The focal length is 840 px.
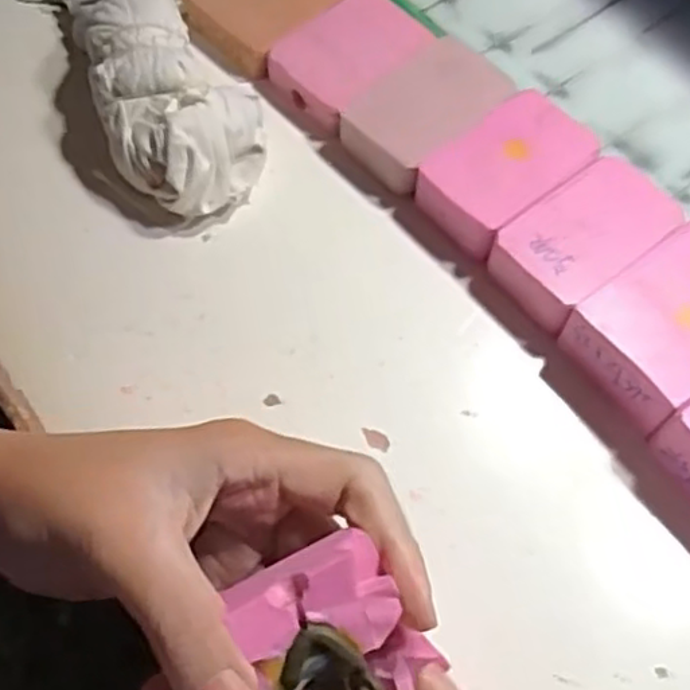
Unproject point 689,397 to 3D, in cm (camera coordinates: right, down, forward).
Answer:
(12.4, 1.9, 30.4)

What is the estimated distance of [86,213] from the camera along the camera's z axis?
373 millimetres

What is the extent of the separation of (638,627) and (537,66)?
0.841ft

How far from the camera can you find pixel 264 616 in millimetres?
218

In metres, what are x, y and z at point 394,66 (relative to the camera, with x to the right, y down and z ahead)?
(0.023, -0.126, 0.385)

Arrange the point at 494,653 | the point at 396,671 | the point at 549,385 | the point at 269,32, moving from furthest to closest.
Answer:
1. the point at 269,32
2. the point at 549,385
3. the point at 494,653
4. the point at 396,671

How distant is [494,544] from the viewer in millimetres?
311

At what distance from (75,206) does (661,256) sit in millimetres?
248

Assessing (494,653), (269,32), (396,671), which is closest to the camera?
(396,671)

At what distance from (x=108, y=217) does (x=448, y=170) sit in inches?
5.91

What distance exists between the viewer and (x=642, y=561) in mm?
311

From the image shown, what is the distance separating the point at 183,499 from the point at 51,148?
219 millimetres

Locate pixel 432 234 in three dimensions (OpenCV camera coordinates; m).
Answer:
(0.038, -0.048, 0.370)

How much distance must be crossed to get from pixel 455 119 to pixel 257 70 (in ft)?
0.327

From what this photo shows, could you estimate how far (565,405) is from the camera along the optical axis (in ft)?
1.093

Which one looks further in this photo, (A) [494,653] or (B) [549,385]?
(B) [549,385]

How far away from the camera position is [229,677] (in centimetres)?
21.0

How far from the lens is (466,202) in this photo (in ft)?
1.147

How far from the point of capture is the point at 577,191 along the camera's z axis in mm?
350

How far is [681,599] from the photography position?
30.6 cm

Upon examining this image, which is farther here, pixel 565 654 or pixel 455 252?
pixel 455 252

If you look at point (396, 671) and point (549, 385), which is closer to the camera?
point (396, 671)

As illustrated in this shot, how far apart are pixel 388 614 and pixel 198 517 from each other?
0.198 feet
